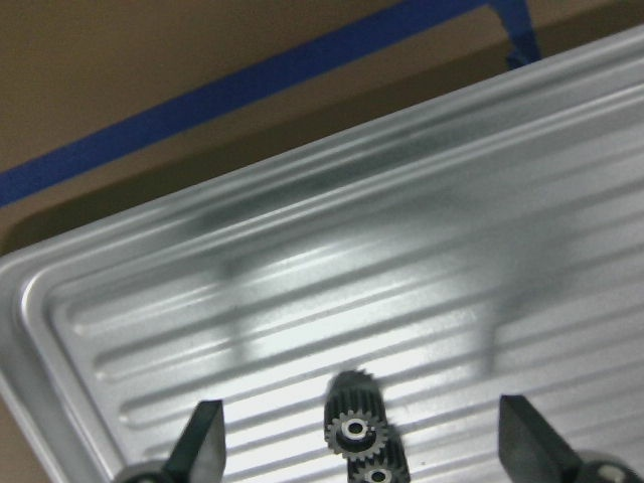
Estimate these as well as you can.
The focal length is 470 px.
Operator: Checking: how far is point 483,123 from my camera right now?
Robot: 13.9 centimetres
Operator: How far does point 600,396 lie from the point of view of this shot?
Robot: 15.8 centimetres
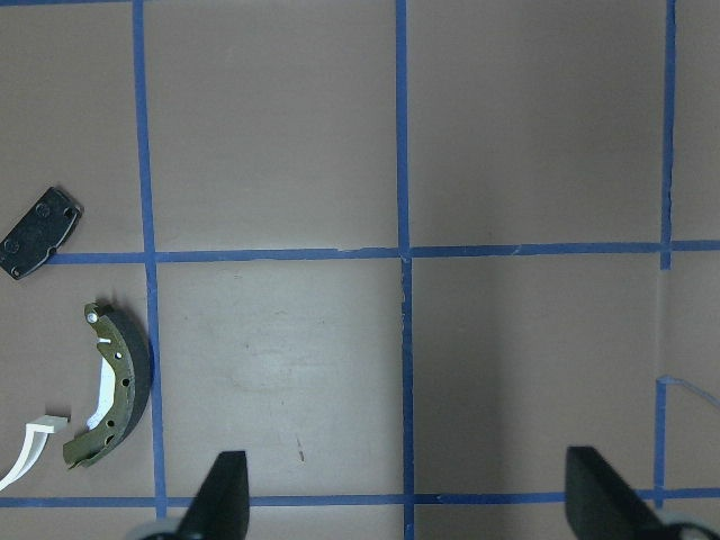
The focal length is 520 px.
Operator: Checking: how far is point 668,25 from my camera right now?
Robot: 47.1 centimetres
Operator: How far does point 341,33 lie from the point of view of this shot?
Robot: 47.3 centimetres
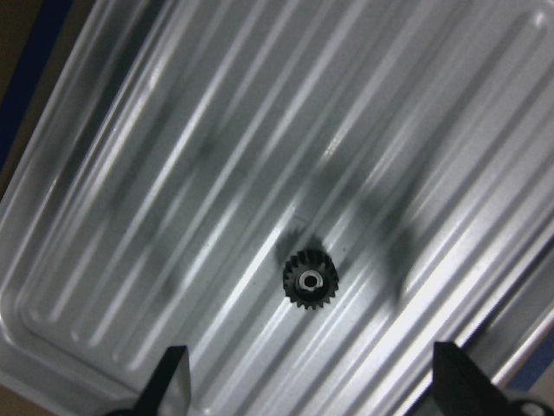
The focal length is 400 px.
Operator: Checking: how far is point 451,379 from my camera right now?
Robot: 12.9 centimetres
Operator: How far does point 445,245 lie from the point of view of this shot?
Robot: 15.7 centimetres
